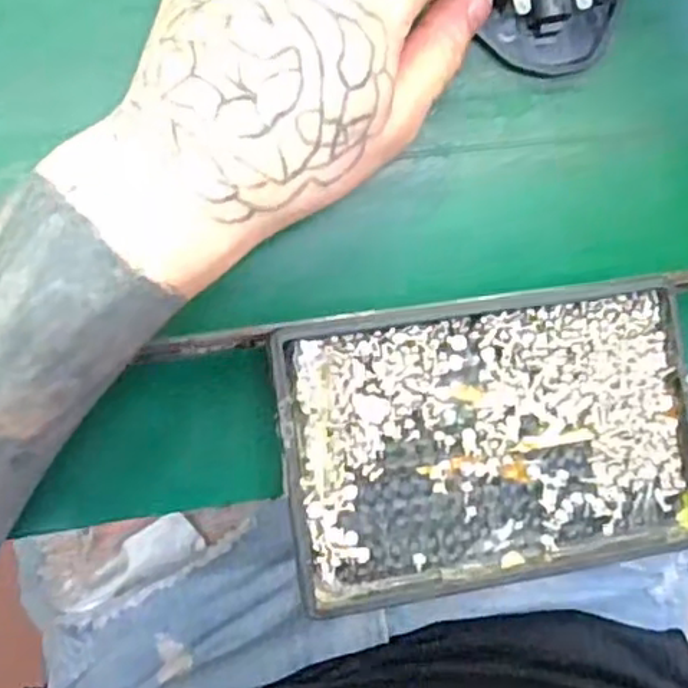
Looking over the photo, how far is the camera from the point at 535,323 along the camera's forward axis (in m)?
0.27

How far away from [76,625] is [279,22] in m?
0.33

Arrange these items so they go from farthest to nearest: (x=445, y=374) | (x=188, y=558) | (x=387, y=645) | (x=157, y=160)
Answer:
(x=188, y=558) > (x=387, y=645) > (x=445, y=374) > (x=157, y=160)

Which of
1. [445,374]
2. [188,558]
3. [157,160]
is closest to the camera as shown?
[157,160]

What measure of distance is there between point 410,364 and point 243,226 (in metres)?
0.08

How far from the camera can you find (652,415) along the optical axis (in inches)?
10.94

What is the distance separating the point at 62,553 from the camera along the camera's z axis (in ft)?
1.42

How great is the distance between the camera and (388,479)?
0.27m

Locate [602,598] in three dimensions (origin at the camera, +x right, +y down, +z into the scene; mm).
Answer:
(138, 135, 443)

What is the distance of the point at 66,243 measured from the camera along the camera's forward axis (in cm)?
20.3

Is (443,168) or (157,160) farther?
(443,168)

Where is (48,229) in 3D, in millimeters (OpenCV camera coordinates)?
(-77, -30, 204)

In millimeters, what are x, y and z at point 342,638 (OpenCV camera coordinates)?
(-1, 135, 378)

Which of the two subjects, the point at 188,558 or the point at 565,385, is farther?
the point at 188,558

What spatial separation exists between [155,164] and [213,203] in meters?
0.02

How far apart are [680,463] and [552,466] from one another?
4.4cm

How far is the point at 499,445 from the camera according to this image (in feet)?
0.89

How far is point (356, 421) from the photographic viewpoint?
0.26 m

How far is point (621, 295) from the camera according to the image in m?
0.28

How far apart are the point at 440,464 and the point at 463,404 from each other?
2.1cm

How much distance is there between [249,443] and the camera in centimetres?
27.2

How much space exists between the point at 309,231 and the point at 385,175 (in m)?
0.03

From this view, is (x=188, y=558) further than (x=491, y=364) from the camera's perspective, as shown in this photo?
Yes
